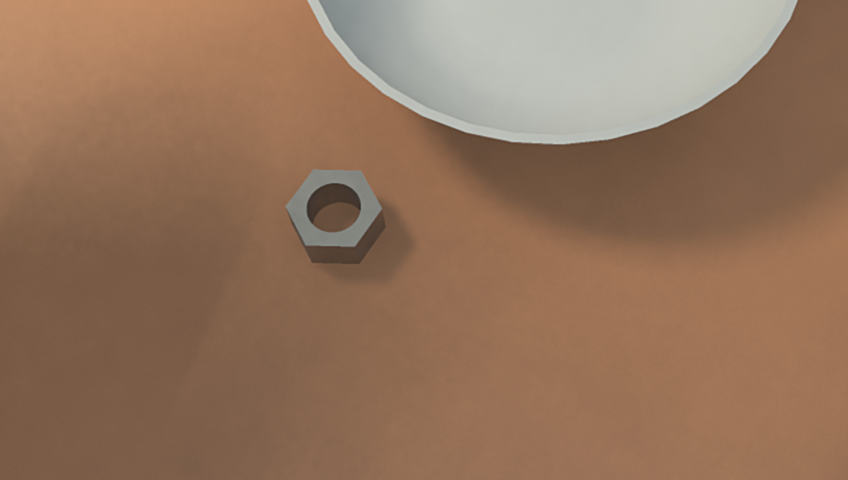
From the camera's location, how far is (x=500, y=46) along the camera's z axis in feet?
1.333

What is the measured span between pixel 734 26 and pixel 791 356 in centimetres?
10.4

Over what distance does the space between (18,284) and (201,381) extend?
0.225ft

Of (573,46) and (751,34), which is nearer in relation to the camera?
(751,34)

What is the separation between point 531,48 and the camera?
1.329 feet

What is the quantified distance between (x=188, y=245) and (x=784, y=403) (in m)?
0.186

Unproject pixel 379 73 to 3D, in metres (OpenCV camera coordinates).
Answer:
(-0.013, -0.050, 0.373)

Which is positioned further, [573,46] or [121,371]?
[573,46]

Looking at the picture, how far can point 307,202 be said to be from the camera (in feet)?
1.233

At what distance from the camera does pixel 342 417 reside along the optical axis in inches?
14.21

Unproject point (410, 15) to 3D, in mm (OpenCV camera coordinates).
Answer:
(-4, -75, 410)

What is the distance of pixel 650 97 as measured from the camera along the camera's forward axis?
382 millimetres

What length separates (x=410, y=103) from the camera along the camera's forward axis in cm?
35.9

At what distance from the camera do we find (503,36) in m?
0.408

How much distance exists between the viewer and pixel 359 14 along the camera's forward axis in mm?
395

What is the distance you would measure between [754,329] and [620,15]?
11.5 centimetres
